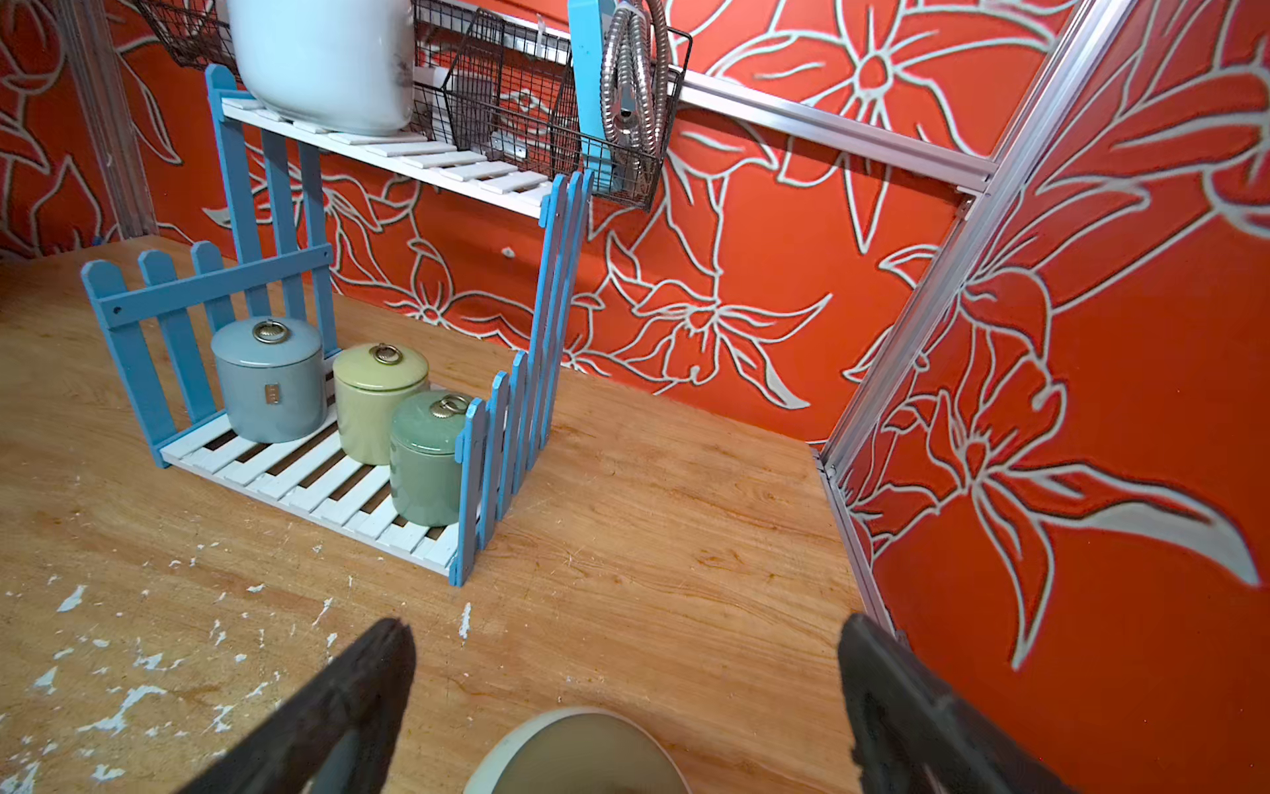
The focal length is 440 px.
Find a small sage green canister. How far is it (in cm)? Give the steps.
Position in the image: (430, 420)
Edges: (420, 525), (432, 392)
Size in pixels = √((432 − 420)² + (525 − 392)²) = 134 px
Physical size ≈ 10.8 cm
Distance = focal length × physical size / size in pixels = 440 × 10.8 / 134 = 35.5 cm
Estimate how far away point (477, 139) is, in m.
0.520
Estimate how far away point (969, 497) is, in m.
0.459
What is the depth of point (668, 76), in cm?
48.9
